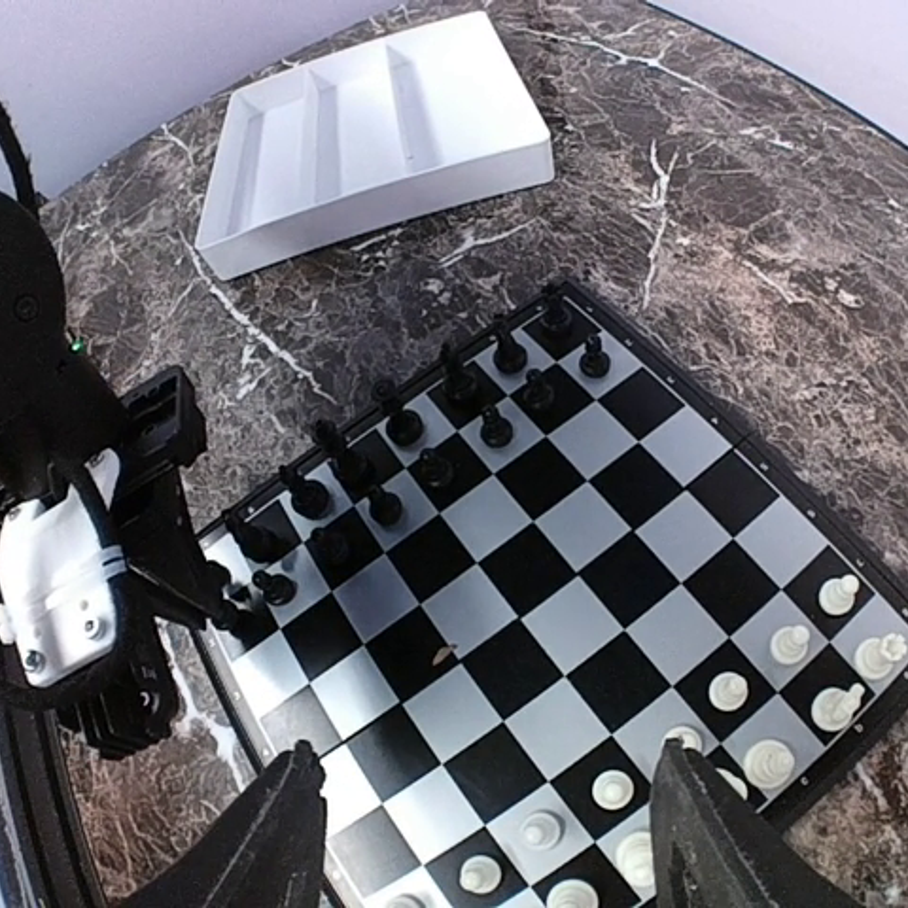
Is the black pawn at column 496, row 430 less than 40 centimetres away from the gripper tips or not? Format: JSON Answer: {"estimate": true}
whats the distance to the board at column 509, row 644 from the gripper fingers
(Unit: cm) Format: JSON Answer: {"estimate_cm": 17.6}
